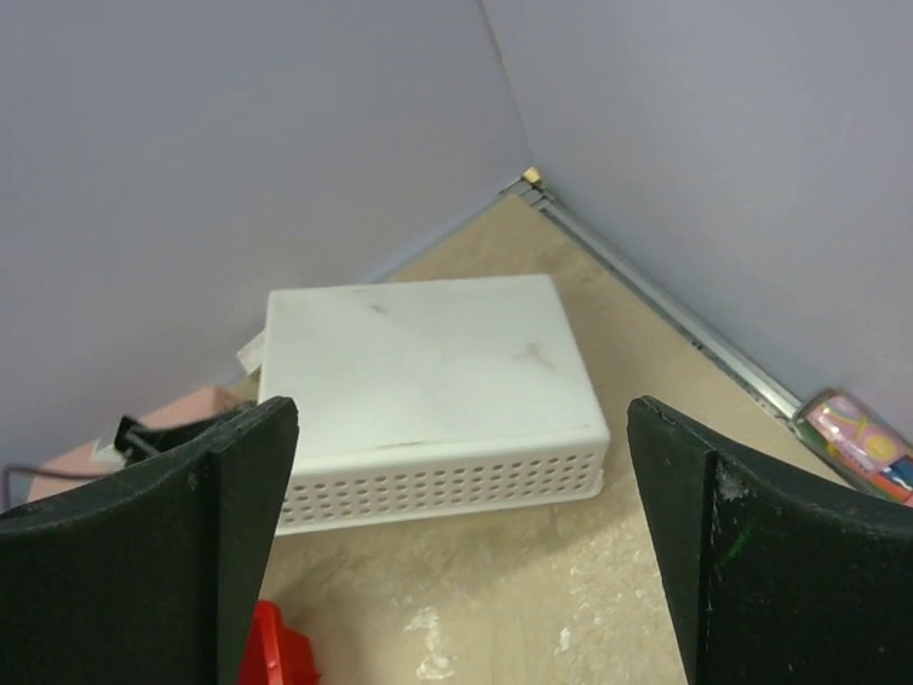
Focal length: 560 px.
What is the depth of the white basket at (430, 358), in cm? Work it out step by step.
True size ≈ 20.2 cm
Edge pixels: (419, 283), (446, 514)
Apparent size = sqrt((446 - 419)^2 + (514 - 283)^2) = 233 px
Distance from the camera = focal length * true size / apparent size = 560 * 20.2 / 233 = 48.5 cm
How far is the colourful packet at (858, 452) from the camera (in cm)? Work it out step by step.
True size ≈ 4.9 cm
Edge pixels: (841, 474), (883, 423)
Apparent size = sqrt((883 - 841)^2 + (474 - 423)^2) = 66 px
Distance from the camera = focal length * true size / apparent size = 560 * 4.9 / 66 = 41.6 cm
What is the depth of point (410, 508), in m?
0.45
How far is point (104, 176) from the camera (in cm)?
57.3
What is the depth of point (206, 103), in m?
0.57
